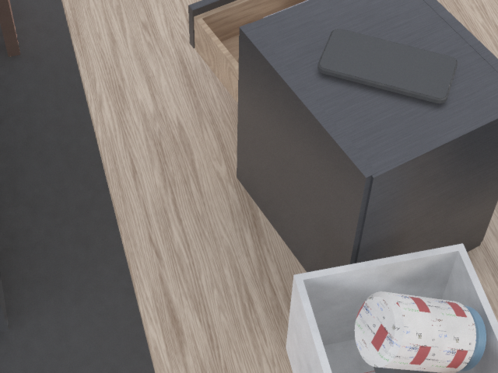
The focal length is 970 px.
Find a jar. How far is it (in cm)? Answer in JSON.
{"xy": [419, 333], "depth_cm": 97.9}
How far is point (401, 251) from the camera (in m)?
1.183
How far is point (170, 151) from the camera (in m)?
1.399
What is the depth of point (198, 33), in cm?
134.1
